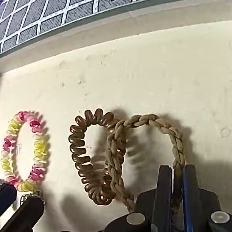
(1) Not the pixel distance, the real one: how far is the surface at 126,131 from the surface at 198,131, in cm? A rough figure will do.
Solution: 5 cm
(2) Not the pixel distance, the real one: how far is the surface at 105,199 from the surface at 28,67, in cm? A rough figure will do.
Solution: 15 cm
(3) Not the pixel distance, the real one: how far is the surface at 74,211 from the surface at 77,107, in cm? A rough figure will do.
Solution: 8 cm
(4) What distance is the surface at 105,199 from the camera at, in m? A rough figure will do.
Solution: 0.14 m
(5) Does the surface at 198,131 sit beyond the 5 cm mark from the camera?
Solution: Yes
